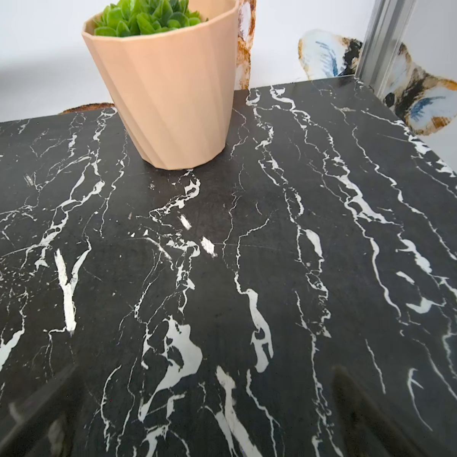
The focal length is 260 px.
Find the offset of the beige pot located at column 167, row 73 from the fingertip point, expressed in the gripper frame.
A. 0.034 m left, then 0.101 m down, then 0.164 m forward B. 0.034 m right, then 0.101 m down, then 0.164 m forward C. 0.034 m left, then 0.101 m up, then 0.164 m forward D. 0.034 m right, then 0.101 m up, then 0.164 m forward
C
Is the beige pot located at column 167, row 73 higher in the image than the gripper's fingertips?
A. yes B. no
A
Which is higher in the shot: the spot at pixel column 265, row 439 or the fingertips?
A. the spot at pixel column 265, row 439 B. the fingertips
B
